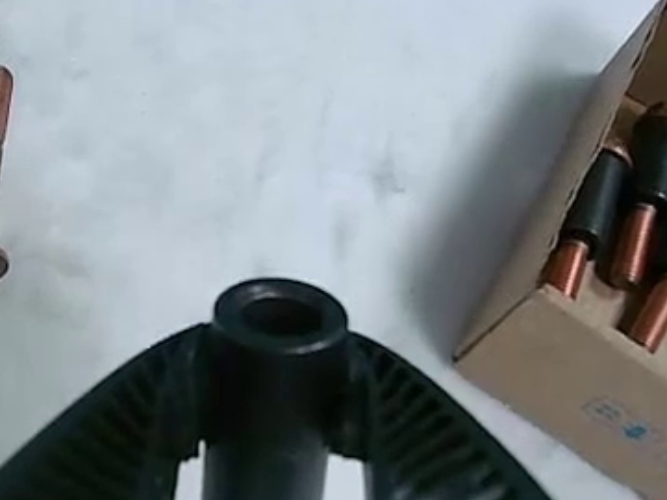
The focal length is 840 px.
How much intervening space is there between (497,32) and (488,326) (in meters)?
0.144

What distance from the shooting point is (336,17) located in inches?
12.06

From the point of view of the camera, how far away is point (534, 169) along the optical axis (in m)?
0.295

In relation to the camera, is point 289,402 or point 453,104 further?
point 453,104

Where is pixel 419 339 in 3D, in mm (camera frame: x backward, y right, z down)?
(-251, 25, 27)

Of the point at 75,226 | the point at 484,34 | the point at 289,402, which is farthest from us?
the point at 484,34

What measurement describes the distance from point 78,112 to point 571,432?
0.176 meters

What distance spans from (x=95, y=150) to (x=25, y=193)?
2.6 cm

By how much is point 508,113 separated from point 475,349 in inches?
4.20

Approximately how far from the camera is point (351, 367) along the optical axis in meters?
0.125

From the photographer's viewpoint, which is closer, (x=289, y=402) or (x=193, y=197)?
(x=289, y=402)

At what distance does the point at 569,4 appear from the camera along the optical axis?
34.2 centimetres

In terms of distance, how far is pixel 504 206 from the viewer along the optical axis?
0.929 ft

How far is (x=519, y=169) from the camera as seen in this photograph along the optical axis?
29.3 centimetres

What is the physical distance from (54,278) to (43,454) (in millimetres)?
142

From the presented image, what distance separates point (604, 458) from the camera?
9.24 inches

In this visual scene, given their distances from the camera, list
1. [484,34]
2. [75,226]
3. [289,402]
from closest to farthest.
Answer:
1. [289,402]
2. [75,226]
3. [484,34]

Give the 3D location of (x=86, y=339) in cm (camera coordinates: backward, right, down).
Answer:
(-22.8, -6.8, 2.5)

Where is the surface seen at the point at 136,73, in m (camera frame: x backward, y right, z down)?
(-0.276, -0.066, -0.059)

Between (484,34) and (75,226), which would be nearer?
(75,226)

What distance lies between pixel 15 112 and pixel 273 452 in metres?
0.178

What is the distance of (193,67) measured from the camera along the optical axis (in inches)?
11.11

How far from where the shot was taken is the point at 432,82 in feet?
0.995
